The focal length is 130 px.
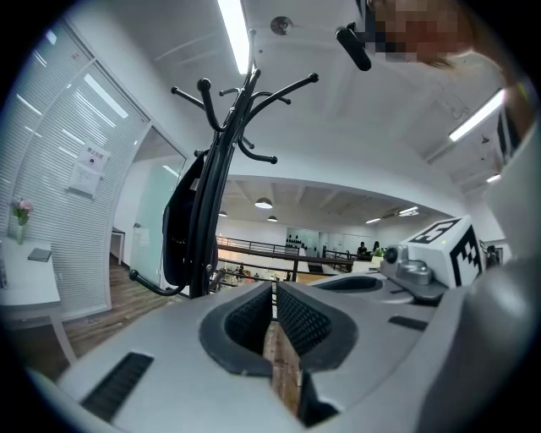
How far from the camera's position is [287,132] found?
1.98m

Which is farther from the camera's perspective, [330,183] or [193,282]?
[330,183]

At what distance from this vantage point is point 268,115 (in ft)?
6.67

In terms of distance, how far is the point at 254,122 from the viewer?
2.06 meters

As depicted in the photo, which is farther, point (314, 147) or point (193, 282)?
point (314, 147)

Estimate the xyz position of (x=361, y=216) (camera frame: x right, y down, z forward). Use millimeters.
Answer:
(2856, -15, 3555)

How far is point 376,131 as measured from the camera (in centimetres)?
184.5

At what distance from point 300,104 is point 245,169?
168.8 centimetres

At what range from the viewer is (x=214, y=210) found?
0.716ft

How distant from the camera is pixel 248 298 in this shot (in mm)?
72

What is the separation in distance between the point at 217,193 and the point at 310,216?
3672 millimetres

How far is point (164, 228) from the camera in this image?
0.588 feet

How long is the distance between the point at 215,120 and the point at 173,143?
2.19 meters

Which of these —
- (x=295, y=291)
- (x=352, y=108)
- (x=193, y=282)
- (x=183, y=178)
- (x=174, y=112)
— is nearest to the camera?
(x=295, y=291)

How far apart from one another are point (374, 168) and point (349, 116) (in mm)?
1166

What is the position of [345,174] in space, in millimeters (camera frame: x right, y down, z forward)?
(1174, -668, 1805)

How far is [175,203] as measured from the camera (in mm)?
218

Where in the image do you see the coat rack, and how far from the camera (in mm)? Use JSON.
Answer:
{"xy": [221, 160], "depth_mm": 234}
